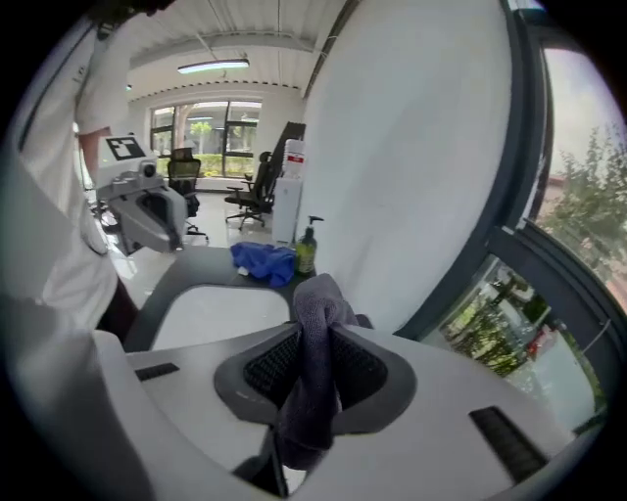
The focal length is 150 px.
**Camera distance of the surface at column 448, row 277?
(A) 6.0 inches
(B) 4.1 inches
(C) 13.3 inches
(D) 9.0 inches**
C

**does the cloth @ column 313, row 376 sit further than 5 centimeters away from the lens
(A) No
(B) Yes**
B

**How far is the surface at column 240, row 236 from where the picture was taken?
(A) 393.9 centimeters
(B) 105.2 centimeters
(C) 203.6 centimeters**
C

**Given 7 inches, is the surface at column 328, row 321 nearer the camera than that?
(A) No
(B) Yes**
B

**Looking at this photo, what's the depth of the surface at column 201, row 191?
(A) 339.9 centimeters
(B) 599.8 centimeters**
A

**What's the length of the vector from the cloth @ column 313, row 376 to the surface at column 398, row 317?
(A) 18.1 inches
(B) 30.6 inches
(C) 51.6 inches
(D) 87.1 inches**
A

